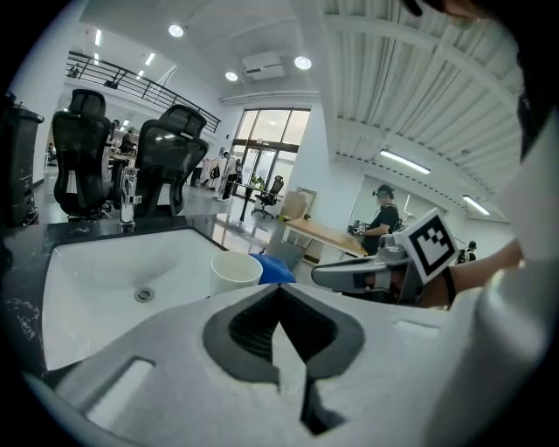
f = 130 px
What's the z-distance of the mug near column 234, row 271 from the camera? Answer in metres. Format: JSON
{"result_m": 0.210}
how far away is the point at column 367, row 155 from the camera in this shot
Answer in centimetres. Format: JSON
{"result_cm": 314.5}
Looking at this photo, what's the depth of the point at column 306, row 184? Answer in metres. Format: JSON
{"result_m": 4.240}
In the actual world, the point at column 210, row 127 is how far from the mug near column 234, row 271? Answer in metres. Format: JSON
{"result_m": 6.678}
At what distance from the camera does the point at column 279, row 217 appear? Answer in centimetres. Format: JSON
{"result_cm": 416.3}
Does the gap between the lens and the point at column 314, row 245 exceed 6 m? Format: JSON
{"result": false}
